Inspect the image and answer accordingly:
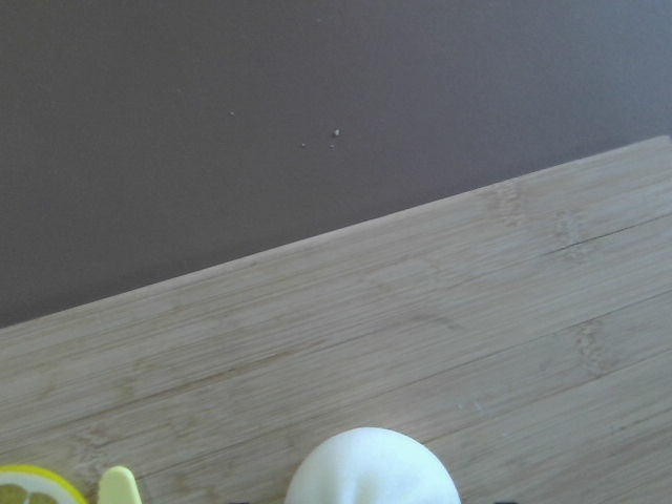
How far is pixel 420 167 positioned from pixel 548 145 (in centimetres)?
6.3

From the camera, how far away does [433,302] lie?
19.1cm

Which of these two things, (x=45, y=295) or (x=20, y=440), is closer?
(x=20, y=440)

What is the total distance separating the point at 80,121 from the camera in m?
0.20

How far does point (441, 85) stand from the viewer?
221 millimetres

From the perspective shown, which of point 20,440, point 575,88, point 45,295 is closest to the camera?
point 20,440

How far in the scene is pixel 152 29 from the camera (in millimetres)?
205

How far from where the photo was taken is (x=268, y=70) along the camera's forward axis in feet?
0.69

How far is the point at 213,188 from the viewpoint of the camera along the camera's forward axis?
0.656ft

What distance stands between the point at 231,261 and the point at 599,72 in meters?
0.19

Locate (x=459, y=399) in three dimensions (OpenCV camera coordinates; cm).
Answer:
(4.7, 5.5, 18.7)

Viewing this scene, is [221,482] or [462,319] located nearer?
[221,482]

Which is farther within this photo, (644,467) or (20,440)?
(644,467)

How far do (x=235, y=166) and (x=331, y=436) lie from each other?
0.11 metres

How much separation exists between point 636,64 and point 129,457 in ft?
0.92

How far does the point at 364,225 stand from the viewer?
19.2 cm

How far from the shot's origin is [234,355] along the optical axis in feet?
0.58

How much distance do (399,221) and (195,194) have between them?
0.08 metres

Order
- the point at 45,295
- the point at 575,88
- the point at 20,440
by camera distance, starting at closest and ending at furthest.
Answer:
the point at 20,440
the point at 45,295
the point at 575,88

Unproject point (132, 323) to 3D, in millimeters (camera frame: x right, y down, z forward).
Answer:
(-73, 25, 175)

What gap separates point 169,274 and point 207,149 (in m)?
0.05

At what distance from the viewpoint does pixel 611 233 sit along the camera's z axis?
8.10 inches

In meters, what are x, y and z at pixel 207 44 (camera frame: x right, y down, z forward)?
(-0.055, -0.090, 0.208)
